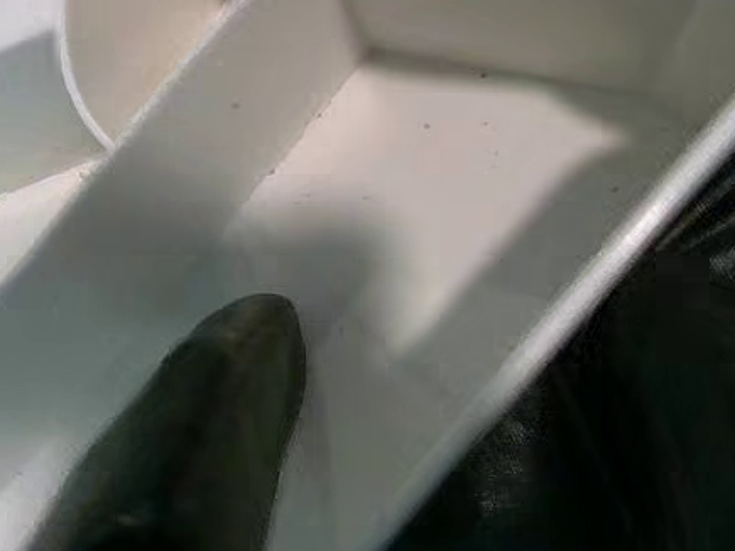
**Question:** quick q: the spot at 250,61 under 200 mm from the cam?
1. No
2. Yes
**Answer:** 2

**Question:** What depth would a depth sensor at the camera report for the spot at 669,125?
1. 98 mm
2. 197 mm
**Answer:** 1

**Question:** Taking depth into account, what's the distance between the spot at 544,450 and the spot at 397,267?
1. 35 mm
2. 73 mm
3. 50 mm
**Answer:** 1

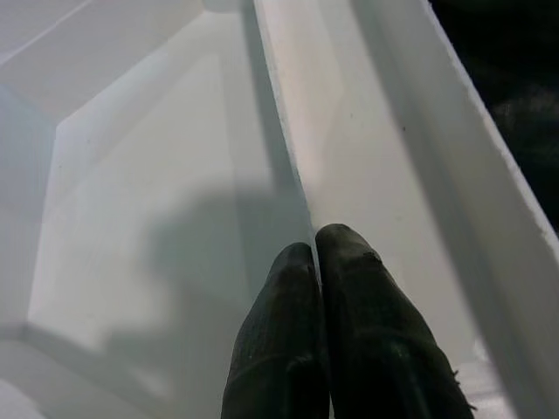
**Question:** quick q: the spot at 370,129 under 180 mm from the cam?
1. No
2. Yes
**Answer:** 2

**Question:** What depth would a depth sensor at the camera report for the spot at 106,281?
1. 168 mm
2. 353 mm
**Answer:** 1

**Question:** Taking depth into account, what's the distance between the spot at 513,373 and the spot at 106,281?
1. 274 mm
2. 163 mm
**Answer:** 2

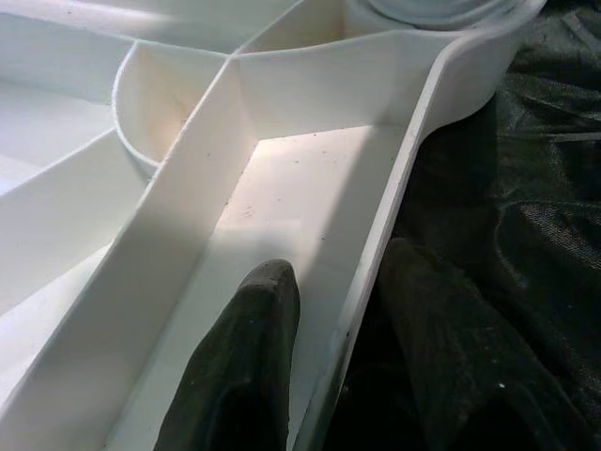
**Question:** quick q: the spot at 497,196 under 57 mm from the cam?
1. Yes
2. No
**Answer:** 2

**Question:** What depth would a depth sensor at the camera report for the spot at 384,149?
1. 128 mm
2. 302 mm
3. 196 mm
4. 83 mm
**Answer:** 1

**Question:** Taking depth into account, what's the distance between the spot at 326,306 and the spot at 384,149?
1. 57 mm
2. 124 mm
**Answer:** 1

